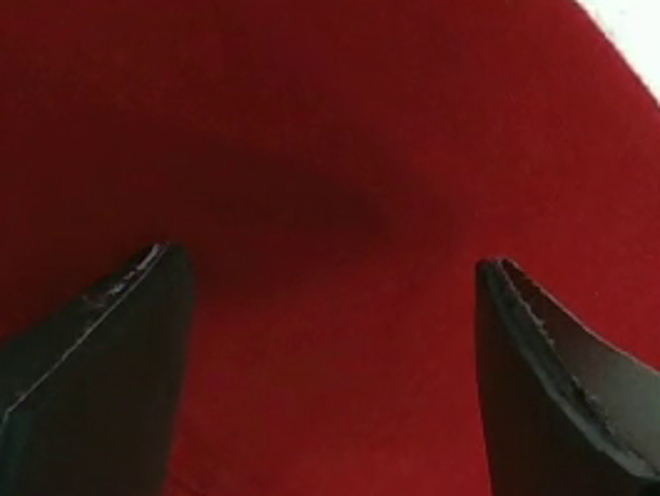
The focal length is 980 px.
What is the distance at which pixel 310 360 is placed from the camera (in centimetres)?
17.4

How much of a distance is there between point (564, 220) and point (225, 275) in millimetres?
63

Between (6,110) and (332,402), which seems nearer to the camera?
(6,110)

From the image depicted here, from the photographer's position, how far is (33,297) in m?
0.15

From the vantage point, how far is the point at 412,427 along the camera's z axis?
0.19 meters

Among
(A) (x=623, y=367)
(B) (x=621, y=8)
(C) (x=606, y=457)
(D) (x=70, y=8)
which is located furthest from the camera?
(B) (x=621, y=8)

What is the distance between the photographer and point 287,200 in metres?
0.16

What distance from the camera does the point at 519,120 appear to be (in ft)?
0.54

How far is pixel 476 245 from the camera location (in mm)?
174

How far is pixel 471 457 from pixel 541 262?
0.142ft

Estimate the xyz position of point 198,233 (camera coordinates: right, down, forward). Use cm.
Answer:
(-2.1, -0.3, 15.8)

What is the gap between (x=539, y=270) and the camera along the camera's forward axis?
18.2 centimetres

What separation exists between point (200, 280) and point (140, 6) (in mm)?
46

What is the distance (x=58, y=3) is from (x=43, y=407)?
6.8cm

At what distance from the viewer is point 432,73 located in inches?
6.15

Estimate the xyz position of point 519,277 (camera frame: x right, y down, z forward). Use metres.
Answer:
(0.025, 0.004, 0.130)

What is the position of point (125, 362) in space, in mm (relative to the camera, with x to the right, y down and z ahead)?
(-24, 13, 118)

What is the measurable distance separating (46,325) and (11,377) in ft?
0.06

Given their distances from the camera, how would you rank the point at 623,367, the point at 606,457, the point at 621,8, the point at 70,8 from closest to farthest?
the point at 606,457 < the point at 623,367 < the point at 70,8 < the point at 621,8

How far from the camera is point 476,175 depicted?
0.549ft

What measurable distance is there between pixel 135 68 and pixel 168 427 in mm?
52

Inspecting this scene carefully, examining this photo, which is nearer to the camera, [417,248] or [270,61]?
[270,61]

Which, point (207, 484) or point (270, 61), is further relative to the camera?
point (207, 484)
